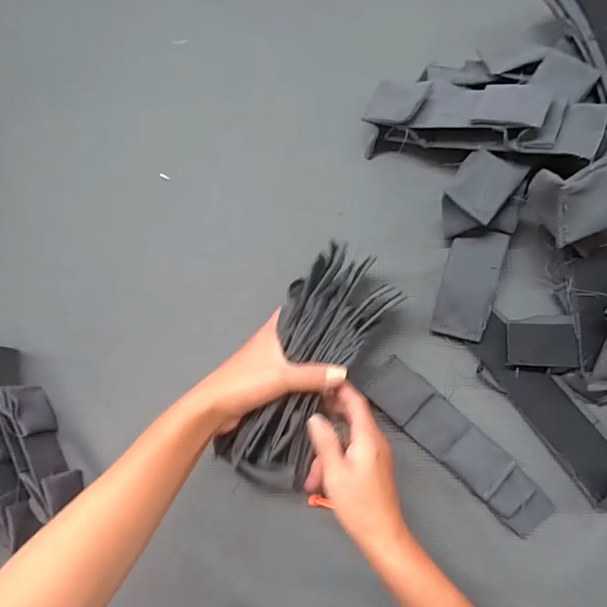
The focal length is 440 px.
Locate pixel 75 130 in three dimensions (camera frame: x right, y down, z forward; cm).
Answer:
(-26.9, -19.6, 56.6)

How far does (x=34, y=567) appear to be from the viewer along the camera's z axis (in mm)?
255

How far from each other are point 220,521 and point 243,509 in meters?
0.03

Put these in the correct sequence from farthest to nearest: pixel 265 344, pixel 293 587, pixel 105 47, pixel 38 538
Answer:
1. pixel 105 47
2. pixel 293 587
3. pixel 265 344
4. pixel 38 538

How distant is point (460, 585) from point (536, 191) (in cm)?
35.4

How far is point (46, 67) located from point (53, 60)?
12 millimetres

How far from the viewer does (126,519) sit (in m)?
0.28

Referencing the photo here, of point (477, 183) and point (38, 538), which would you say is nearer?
point (38, 538)

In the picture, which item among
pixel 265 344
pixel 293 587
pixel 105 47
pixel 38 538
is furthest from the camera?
pixel 105 47

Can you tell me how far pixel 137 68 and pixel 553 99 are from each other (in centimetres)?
47.4

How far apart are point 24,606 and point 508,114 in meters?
0.48

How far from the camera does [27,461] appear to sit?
0.43 metres

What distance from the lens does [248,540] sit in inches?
17.25

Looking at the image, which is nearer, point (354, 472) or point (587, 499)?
point (354, 472)

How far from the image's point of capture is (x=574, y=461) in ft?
1.19

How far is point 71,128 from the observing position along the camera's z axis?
0.57 meters

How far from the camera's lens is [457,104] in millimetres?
398

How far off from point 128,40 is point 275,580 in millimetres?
643

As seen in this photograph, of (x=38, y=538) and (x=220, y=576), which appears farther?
(x=220, y=576)

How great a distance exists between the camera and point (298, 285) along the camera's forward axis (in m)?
0.36

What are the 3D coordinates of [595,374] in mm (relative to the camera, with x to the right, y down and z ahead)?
(237, 60, 344)

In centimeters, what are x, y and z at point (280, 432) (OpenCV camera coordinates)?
(-1.8, 10.7, 34.5)

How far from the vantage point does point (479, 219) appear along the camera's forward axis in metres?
0.38
